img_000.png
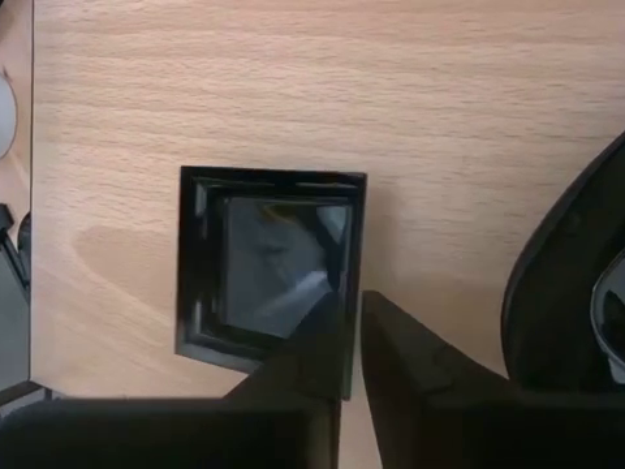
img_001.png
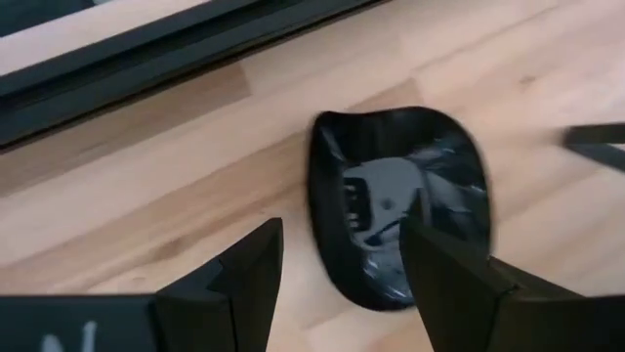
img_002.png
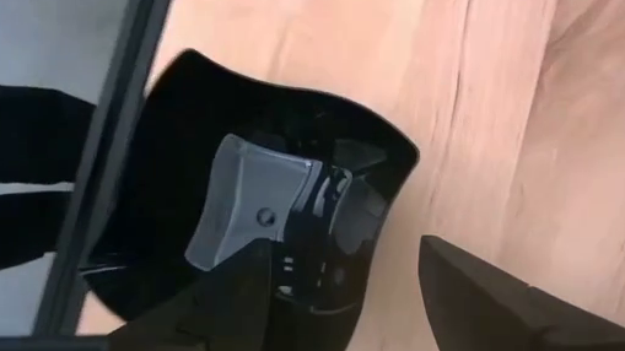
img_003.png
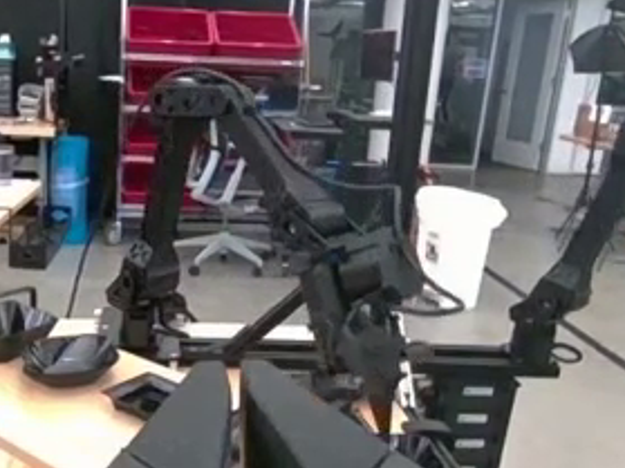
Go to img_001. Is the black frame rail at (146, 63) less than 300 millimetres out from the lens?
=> yes
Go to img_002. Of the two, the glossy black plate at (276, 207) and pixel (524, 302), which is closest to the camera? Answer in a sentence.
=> Comparing how far the glossy black plate at (276, 207) and pixel (524, 302) are from the camera, the nearer is pixel (524, 302).
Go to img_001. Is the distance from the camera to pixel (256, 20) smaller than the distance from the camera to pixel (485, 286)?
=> no
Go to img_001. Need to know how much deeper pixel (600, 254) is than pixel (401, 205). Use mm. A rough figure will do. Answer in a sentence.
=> Pixel (600, 254) is farther from the camera than pixel (401, 205) by 54 millimetres.
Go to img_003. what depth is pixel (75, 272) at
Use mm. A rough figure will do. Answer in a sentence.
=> In camera coordinates, pixel (75, 272) has a depth of 3649 millimetres.
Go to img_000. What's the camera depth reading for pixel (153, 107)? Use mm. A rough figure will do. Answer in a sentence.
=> Pixel (153, 107) is at a depth of 158 millimetres.
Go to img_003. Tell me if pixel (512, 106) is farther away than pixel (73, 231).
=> yes
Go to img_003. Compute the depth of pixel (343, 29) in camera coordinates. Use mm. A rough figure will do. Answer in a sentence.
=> Measured from the camera, pixel (343, 29) is 4839 millimetres away.
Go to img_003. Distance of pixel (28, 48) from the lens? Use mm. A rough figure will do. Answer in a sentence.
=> The distance between the lens and pixel (28, 48) is 4406 millimetres.
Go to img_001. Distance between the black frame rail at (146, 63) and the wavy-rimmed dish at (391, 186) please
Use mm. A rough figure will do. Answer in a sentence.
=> The Euclidean distance from the black frame rail at (146, 63) to the wavy-rimmed dish at (391, 186) measures 109 millimetres.
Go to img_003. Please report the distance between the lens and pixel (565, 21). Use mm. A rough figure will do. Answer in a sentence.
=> The z-distance from the camera to pixel (565, 21) is 5577 millimetres.
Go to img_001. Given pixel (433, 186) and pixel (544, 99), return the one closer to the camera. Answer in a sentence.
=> Between pixel (433, 186) and pixel (544, 99), the one that comes first in depth is pixel (433, 186).
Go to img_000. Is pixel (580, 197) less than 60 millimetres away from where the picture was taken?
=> no
